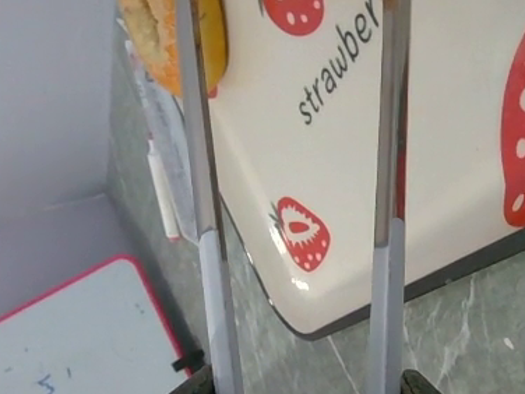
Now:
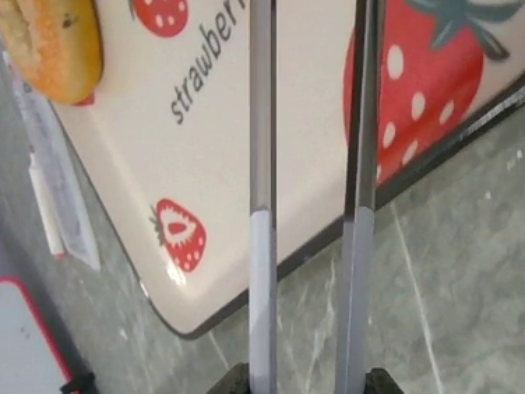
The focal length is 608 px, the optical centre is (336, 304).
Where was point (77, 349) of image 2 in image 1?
[188, 327]
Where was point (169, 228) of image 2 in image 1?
[290, 226]
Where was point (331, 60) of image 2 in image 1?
[490, 72]
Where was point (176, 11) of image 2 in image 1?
[310, 9]
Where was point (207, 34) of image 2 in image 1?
[344, 35]
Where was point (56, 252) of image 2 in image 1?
[171, 235]
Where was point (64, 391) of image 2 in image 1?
[176, 367]
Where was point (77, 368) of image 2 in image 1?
[188, 345]
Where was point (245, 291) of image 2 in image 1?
[369, 304]
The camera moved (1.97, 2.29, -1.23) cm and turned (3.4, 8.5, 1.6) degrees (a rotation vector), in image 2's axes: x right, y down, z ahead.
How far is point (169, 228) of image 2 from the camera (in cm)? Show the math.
Match in image 1: (290, 226)
Lens distortion: small
Corrected for the turn = (290, 226) rotated by (-3.4, -8.5, -1.6) degrees = (196, 264)
Disparity in y = 264 - 228 = 36 px
Pixels from centre = 264 - 304 = -40 px
Depth = (focal length × move down - pixels from centre × move ahead) / disparity = (608 × 2.29 - (-40) × (-1.23)) / 36 = (1392.32 - 49.2) / 36 = 1343.12 / 36 = 37.3 cm
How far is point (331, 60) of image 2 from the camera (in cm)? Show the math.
Match in image 1: (490, 72)
Lens distortion: small
Corrected for the turn = (490, 72) rotated by (-3.4, -8.5, -1.6) degrees = (389, 115)
Disparity in x = 389 - 331 = 58 px
Pixels from centre = 389 - 336 = 53 px
Depth = (focal length × move right - pixels from centre × move ahead) / disparity = (608 × 1.97 - 53 × (-1.23)) / 58 = (1197.76 - (-65.19)) / 58 = 1262.95 / 58 = 21.8 cm
